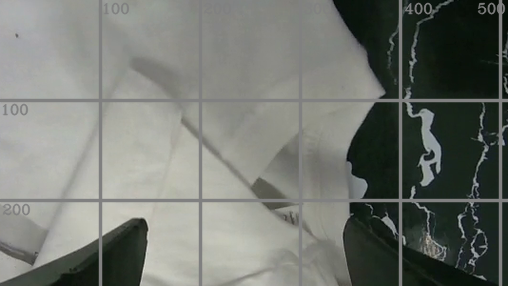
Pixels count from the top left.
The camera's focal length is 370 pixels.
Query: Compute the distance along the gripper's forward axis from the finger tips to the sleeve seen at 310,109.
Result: 0.080 m
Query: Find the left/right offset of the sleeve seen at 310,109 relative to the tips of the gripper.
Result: 0.036 m to the right
